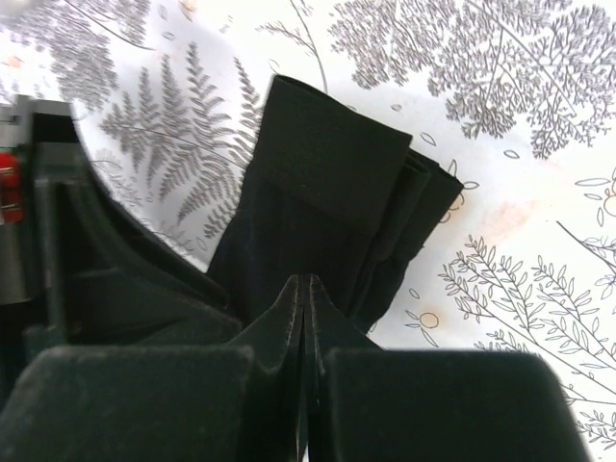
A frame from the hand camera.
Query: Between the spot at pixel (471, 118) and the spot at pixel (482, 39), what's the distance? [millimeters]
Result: 29 mm
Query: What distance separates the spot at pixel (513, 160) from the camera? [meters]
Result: 0.149 m
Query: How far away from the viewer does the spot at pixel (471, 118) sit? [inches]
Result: 6.0 in
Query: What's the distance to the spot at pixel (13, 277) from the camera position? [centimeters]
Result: 10.8 cm
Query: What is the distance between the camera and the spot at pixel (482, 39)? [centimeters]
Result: 14.4 cm
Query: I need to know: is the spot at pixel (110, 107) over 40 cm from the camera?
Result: Nope
